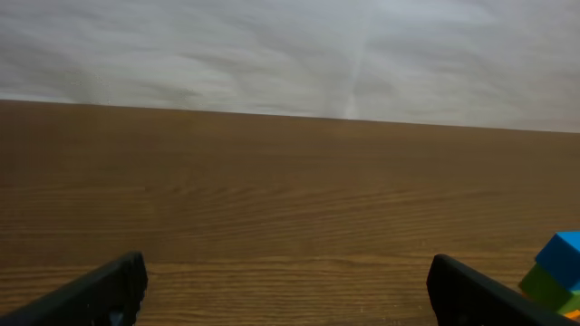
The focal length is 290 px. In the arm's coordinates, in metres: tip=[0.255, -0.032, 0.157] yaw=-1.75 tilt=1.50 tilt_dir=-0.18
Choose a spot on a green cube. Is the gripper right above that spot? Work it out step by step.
Green cube: at (546, 282)
Spot straight below the gripper: below the picture
Offset right in the picture: about 0.207 m
Offset up in the picture: about 0.084 m
Picture right, in the arm's axes = (cos(yaw), sin(yaw)) = (cos(-1.75), sin(-1.75)) = (-0.178, -0.984)
Picture up, in the arm's axes = (-sin(yaw), cos(yaw)) = (0.984, -0.178)
Move = offset right * picture right + offset up * picture up = 0.207 * (-0.178, -0.984) + 0.084 * (0.984, -0.178) = (0.046, -0.219) m
Target = tip + move = (0.255, -0.032) + (0.046, -0.219) = (0.301, -0.251) m
Length of the move = sqrt(0.046^2 + (-0.219)^2) = 0.224 m
Lined up (within 0.02 m)? 0.224 >= 0.02, so no
